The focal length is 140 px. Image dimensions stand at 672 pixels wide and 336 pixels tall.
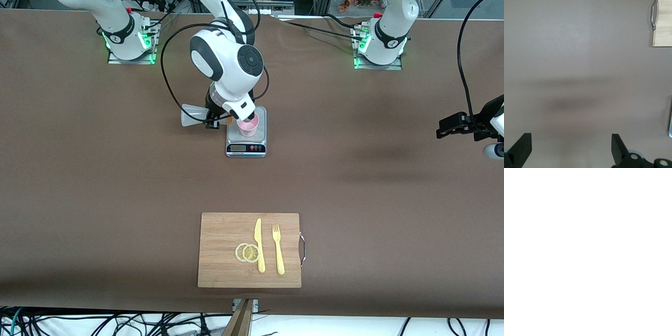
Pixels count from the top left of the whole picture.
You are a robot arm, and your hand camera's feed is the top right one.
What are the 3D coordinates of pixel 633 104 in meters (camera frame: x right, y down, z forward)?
(0.193, 0.087, 0.593)

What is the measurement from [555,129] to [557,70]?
0.833 feet

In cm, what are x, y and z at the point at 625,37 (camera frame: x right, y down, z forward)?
(14.1, -17.8, 53.0)

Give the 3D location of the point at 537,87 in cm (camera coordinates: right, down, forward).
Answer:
(-20.0, 1.5, 52.8)

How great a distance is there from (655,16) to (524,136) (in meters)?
0.590

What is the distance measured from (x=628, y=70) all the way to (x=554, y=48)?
11.92 inches

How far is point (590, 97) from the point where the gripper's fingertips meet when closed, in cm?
40.2

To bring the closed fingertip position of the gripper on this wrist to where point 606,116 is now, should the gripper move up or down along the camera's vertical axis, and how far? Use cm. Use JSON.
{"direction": "down", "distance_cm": 7.8}

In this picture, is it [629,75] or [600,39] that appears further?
[629,75]

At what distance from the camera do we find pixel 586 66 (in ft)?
1.753

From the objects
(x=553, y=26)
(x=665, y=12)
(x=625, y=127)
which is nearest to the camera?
(x=553, y=26)

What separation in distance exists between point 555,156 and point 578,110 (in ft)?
0.810

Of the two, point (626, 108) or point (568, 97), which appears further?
point (626, 108)

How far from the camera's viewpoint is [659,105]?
0.609 metres

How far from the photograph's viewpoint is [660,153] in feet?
2.189

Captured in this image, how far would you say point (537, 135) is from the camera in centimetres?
57.0

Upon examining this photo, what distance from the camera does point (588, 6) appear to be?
0.490m

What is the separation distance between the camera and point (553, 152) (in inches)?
23.49

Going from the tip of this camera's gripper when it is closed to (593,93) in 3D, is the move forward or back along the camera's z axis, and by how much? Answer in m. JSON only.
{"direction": "forward", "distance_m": 0.398}

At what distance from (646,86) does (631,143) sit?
0.276m

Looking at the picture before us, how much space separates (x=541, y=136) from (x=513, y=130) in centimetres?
11.9

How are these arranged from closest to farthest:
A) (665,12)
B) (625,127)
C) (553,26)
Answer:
(553,26) → (665,12) → (625,127)

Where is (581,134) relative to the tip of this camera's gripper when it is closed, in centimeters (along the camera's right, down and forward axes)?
(-0.8, 15.7, 43.1)

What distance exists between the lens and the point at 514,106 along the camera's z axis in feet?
1.745

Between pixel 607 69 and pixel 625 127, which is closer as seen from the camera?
pixel 607 69

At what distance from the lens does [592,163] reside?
633mm

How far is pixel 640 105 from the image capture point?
0.598 metres
